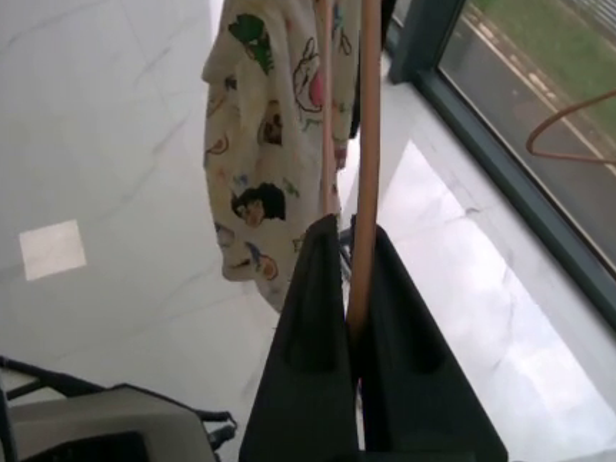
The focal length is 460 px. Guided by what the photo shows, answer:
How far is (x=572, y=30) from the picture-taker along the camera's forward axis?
1.276m

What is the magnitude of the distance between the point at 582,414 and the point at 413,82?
1260mm

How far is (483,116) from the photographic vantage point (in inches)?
64.93

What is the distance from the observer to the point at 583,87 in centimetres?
129.0

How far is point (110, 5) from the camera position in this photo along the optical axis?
1.851 m

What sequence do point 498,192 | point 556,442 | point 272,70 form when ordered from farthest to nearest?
1. point 498,192
2. point 556,442
3. point 272,70

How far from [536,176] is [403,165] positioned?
0.432 m

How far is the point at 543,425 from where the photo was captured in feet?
3.741

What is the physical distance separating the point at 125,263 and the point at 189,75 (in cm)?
80.8

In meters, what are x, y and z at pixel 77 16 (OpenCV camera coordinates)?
(-0.888, -0.829, 1.777)

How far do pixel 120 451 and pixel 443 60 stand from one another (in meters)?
1.644

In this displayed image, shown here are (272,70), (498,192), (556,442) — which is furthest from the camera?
(498,192)

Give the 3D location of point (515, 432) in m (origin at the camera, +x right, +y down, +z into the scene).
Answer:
(0.515, 0.501, 1.123)

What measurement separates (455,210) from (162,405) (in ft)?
3.506

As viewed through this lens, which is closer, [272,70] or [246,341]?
[272,70]

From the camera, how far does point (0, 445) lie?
0.332 m

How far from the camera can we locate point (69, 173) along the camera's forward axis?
4.523 feet

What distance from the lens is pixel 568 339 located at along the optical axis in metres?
1.277

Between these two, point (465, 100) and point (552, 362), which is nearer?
point (552, 362)

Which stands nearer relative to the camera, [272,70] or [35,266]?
[272,70]

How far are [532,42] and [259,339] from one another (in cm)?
119.1

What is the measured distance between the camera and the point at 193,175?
145.1 cm

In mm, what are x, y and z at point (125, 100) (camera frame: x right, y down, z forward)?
(-625, -445, 1580)
